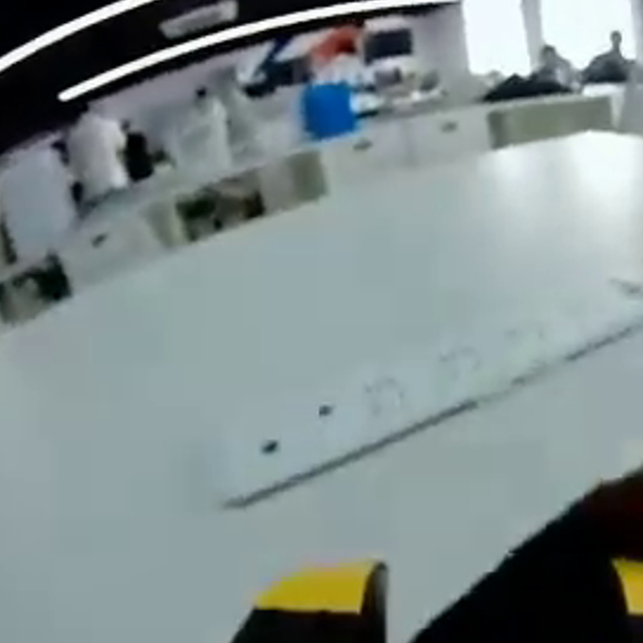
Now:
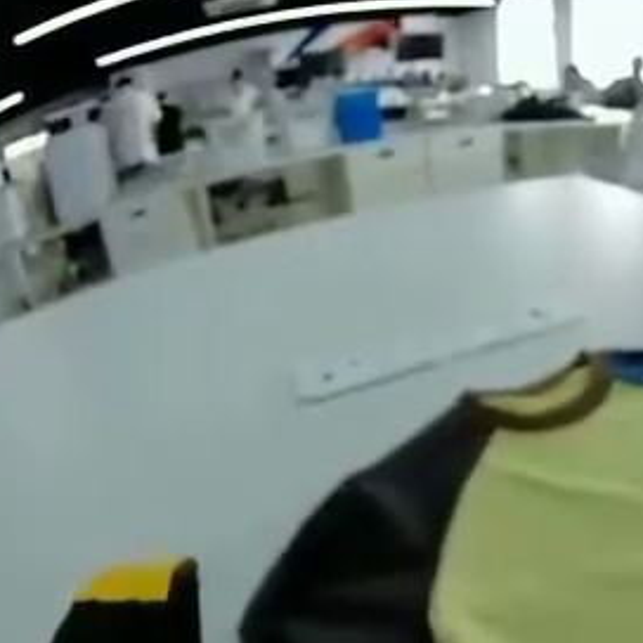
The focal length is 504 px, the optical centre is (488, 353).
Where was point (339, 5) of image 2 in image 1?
[301, 14]
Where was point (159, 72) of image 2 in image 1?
[123, 101]
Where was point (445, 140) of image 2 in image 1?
[427, 126]
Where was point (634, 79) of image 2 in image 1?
[614, 53]
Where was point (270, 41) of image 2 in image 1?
[235, 58]
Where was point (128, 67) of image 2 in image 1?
[92, 99]
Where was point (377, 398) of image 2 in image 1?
[374, 483]
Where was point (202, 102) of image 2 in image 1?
[169, 127]
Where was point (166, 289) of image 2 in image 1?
[87, 315]
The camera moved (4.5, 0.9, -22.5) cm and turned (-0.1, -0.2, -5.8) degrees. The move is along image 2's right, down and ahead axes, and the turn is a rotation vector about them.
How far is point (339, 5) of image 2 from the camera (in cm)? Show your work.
Match in image 1: (301, 14)
Lens distortion: too large to triangulate
Estimated depth ≈ 525.2 cm
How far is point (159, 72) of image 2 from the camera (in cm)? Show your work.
Match in image 1: (123, 101)
Lens distortion: too large to triangulate
Estimated depth ≈ 473.9 cm
